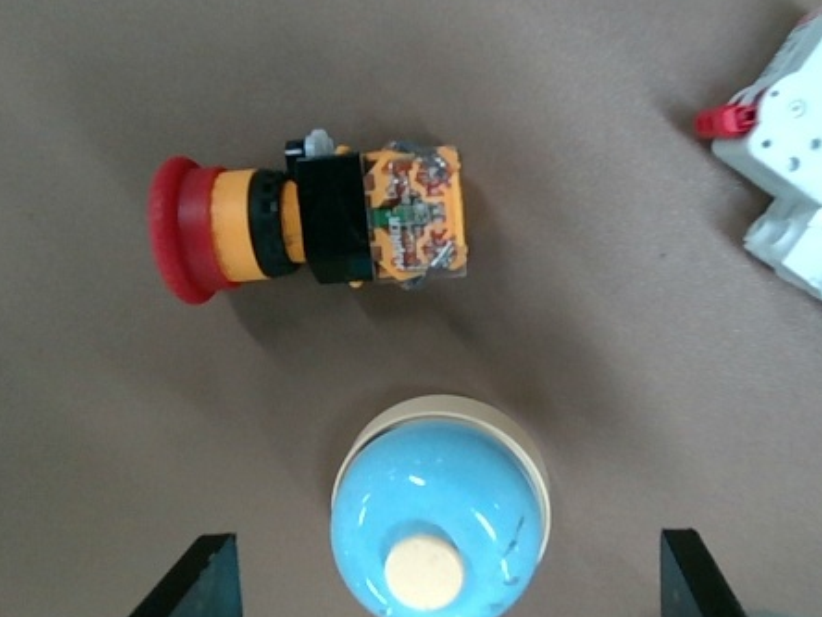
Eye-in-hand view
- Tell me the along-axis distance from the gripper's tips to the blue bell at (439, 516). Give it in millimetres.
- 17 millimeters.
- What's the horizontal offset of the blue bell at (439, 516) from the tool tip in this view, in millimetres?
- Left: 3 millimeters.
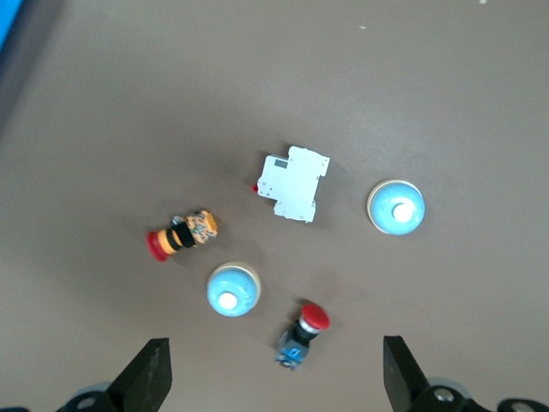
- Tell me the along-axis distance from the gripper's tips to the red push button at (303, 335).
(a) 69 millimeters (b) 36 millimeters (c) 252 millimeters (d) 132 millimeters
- (c) 252 millimeters
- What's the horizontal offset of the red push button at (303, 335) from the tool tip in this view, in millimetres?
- Right: 17 millimeters.
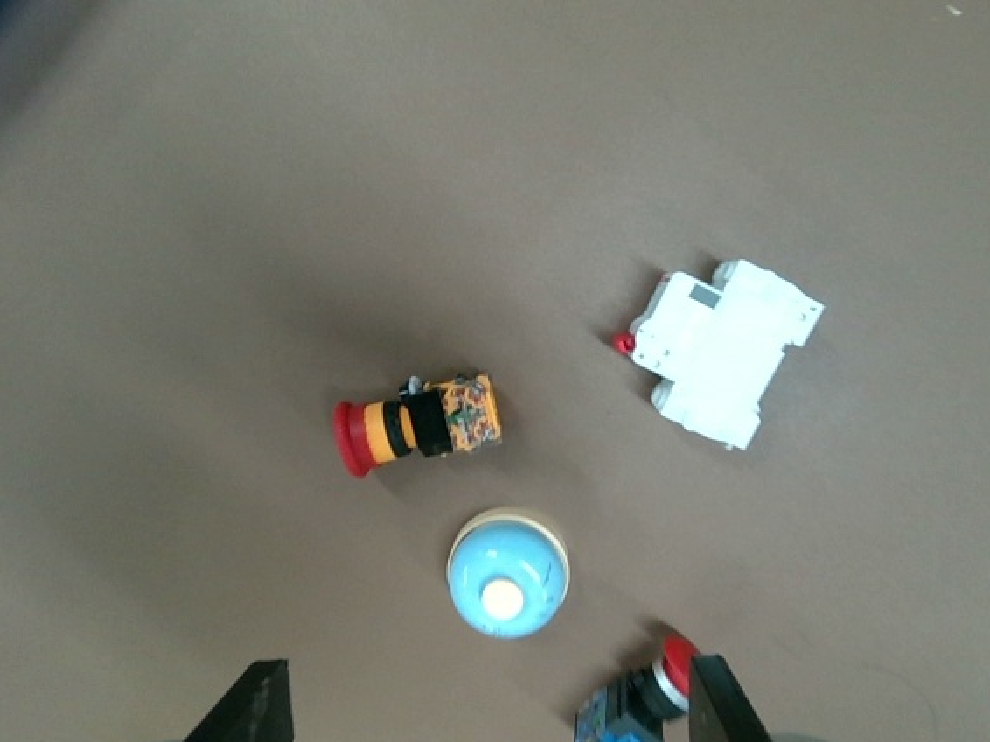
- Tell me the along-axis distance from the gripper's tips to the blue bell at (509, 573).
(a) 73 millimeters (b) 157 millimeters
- (b) 157 millimeters
